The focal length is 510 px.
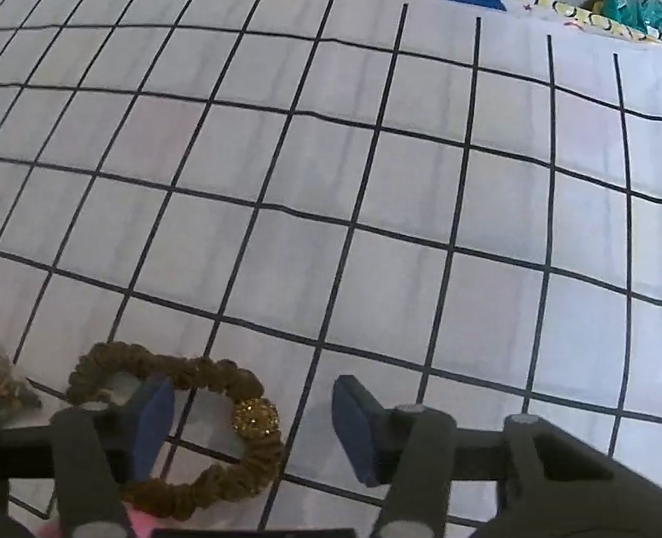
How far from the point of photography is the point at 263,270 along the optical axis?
0.192 meters

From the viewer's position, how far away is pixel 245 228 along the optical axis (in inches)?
7.83

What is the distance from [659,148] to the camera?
208 mm

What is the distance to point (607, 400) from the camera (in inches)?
6.64

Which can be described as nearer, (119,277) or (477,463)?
(477,463)

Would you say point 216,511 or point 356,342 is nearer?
point 216,511

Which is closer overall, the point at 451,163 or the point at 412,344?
the point at 412,344

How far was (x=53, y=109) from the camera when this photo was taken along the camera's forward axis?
22.9 centimetres

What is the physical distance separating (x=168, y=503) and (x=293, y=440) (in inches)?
1.84

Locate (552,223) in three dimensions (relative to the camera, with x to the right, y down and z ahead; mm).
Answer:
(89, -18, 196)

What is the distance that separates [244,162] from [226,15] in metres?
0.097

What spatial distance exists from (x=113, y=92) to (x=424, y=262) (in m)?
0.168

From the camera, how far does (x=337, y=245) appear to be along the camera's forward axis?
7.67 inches

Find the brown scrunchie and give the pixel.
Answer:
(182, 434)

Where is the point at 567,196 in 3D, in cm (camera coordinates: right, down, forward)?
(9.9, -2.9, 20.0)

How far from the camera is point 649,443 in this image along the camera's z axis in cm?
16.2

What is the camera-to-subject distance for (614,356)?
0.573 ft
